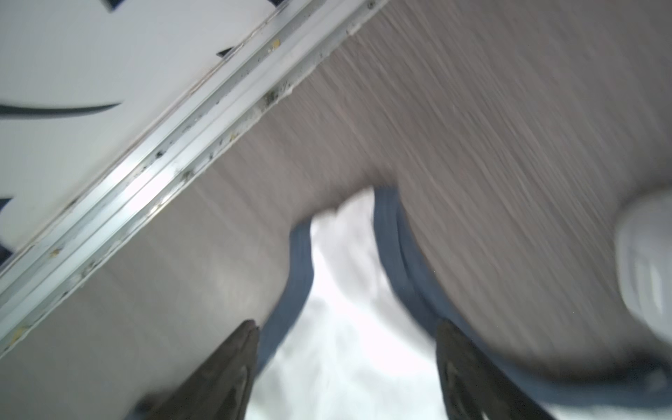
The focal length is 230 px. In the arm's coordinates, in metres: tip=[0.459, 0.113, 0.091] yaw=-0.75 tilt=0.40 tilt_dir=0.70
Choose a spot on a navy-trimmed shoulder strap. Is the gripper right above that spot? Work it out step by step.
Navy-trimmed shoulder strap: pixel (342, 254)
Where the gripper would land: (333, 274)
Error right in the image ≈ 0.006 m
Error up in the image ≈ 0.013 m
Image right, in the arm's axes = (cos(yaw), sin(yaw)) = (cos(-0.75), sin(-0.75)) = (0.732, -0.682)
Image up, in the arm's axes = (-sin(yaw), cos(yaw)) = (0.682, 0.732)
Move = error right · image right + error up · image up = 0.006 · (0.732, -0.682) + 0.013 · (0.682, 0.732) = (0.013, 0.005) m
New position = tip + move = (0.459, 0.113) + (0.013, 0.005) = (0.472, 0.118) m
Distance to move = √(0.013² + 0.005²) = 0.014 m
Lined up (within 0.02 m)? 0.014 < 0.02, so yes
